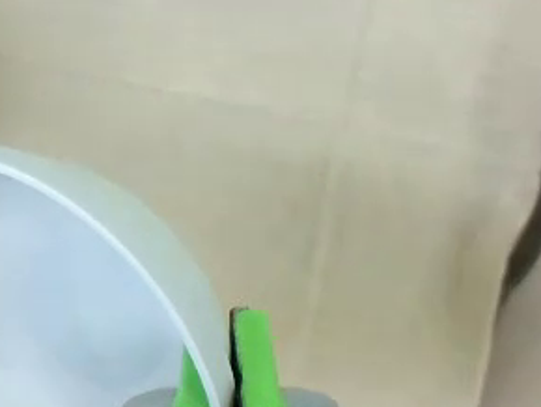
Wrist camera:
**Using depth, how far is the point at (435, 247) from the point at (187, 165)?**
The distance from the point at (435, 247) to the point at (187, 165) is 134 mm.

**Depth estimate for the mat at (250, 30), please.**
In camera coordinates, the mat at (250, 30) has a depth of 341 mm.

**From the camera, how far is the point at (435, 247)?**
Looking through the camera, the point at (435, 247) is about 330 mm away.

**Determine whether the point at (170, 299) is located at a distance greater than 62 mm from the camera. True or false?**
true

**Distance of the point at (49, 139) from the lens?**
The point at (49, 139) appears at a camera distance of 366 mm.

**How far away from the viewer does the point at (112, 204) sit?**
The distance from the camera to the point at (112, 204) is 131 mm.

**What distance separates the point at (405, 198) from the camera?**
The point at (405, 198) appears at a camera distance of 332 mm.

